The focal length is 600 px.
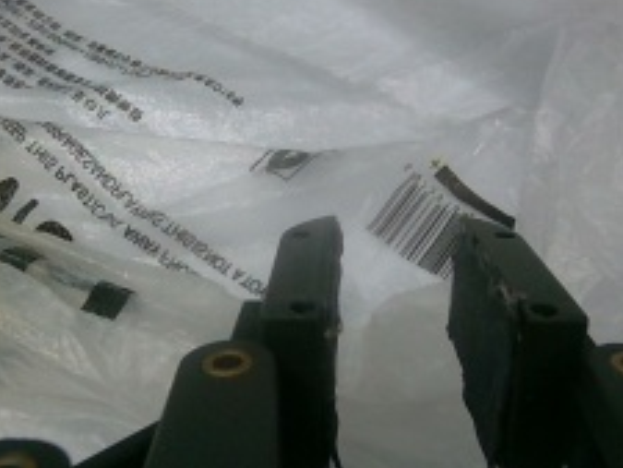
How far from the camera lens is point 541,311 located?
74 mm

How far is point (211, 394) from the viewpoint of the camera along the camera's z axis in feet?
0.218

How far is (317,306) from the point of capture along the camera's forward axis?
7.8 centimetres

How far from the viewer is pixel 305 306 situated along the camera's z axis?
7.9 centimetres

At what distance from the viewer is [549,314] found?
0.074m

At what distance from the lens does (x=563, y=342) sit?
7.2 centimetres
